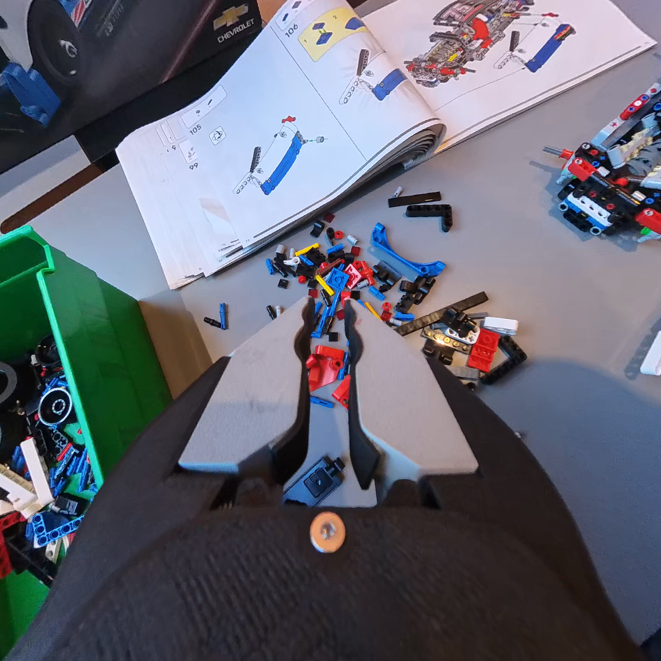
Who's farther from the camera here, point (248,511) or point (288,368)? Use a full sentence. Of point (248,511) and point (288,368), the more distant from the viewpoint is point (288,368).
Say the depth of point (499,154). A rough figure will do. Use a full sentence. In this image, the depth of point (499,154) is roughly 27 cm.
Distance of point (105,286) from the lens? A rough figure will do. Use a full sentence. Point (105,286) is at a depth of 23 cm.
